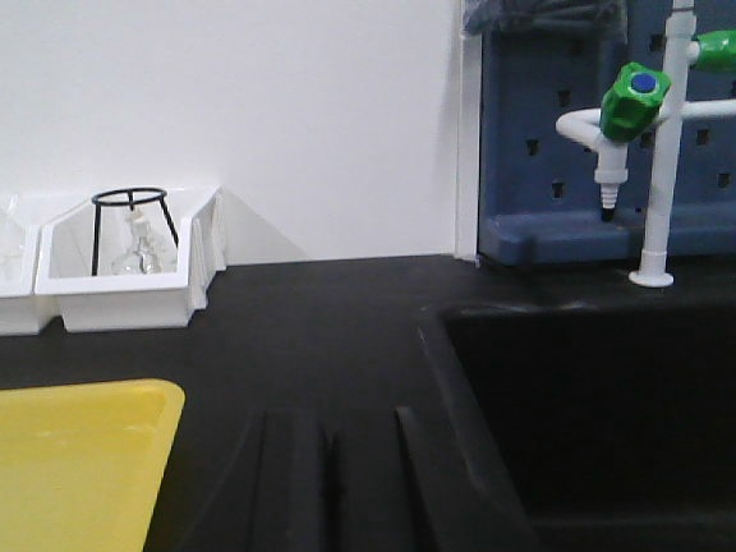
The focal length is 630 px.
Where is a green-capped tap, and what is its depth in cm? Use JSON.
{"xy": [633, 104], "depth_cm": 50.8}
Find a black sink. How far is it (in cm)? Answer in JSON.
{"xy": [608, 409], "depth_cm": 69.9}
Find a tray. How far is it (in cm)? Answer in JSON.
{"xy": [35, 486], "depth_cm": 41.1}
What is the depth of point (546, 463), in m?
0.713
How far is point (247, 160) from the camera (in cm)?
82.2
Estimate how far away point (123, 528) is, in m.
0.346
